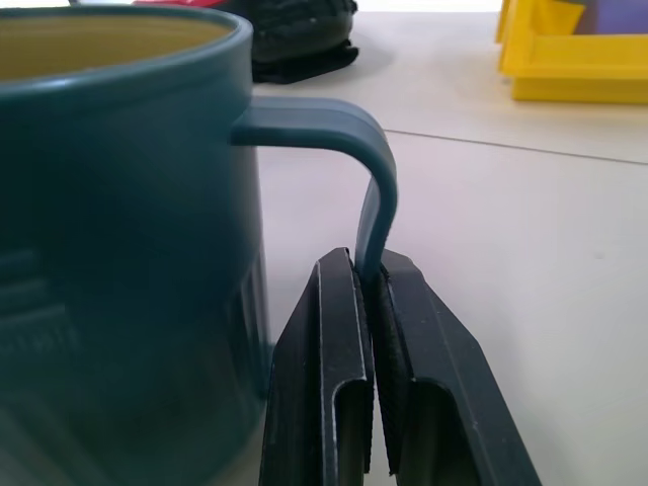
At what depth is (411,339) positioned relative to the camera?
2.46 inches

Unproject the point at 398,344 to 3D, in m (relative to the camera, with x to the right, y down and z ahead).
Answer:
(0.012, 0.016, 0.062)

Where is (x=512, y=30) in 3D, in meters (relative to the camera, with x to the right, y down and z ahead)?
(0.126, -0.138, 0.257)

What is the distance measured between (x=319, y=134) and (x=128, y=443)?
0.233ft

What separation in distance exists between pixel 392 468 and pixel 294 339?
0.027m

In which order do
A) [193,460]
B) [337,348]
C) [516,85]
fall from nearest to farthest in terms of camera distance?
[337,348] → [193,460] → [516,85]

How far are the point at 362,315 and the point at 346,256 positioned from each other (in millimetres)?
21

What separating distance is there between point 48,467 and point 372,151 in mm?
85

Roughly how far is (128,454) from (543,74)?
0.981ft

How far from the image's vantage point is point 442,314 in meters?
0.067

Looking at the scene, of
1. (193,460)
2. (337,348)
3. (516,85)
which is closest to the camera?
(337,348)

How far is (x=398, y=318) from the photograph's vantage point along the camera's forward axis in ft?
0.217

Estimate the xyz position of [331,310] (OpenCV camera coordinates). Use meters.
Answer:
(0.002, 0.011, 0.067)

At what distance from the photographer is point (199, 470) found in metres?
0.095

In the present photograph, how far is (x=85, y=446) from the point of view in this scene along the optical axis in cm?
7.5

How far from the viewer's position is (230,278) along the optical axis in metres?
0.075

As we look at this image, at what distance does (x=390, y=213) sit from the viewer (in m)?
0.069

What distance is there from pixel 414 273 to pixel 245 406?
5.6cm

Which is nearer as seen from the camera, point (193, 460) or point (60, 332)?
point (60, 332)

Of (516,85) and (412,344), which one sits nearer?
(412,344)

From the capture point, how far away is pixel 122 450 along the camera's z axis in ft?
0.260

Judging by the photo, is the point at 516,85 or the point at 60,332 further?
the point at 516,85

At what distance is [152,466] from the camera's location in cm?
8.5
